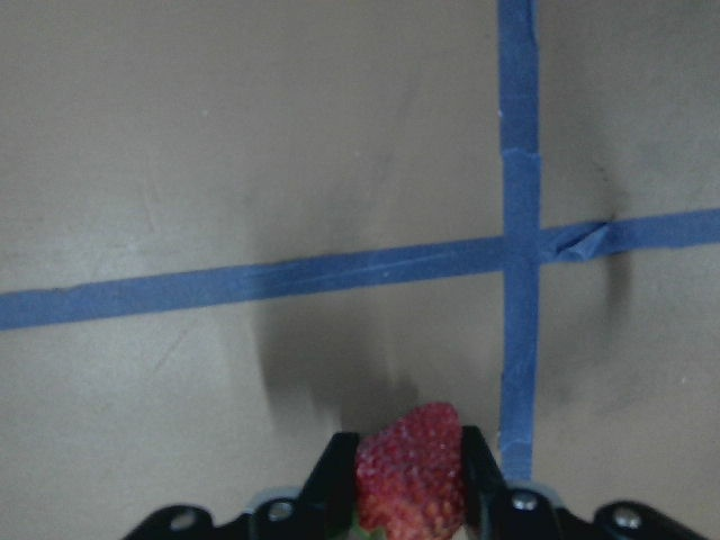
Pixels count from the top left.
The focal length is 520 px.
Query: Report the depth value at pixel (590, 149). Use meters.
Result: 0.136 m
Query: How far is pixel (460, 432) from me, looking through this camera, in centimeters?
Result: 14.3 cm
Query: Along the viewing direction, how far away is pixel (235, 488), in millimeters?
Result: 156 mm
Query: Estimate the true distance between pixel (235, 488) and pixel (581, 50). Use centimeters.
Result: 15.3 cm
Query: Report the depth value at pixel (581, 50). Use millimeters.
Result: 128 mm
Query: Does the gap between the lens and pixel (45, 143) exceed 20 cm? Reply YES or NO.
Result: NO
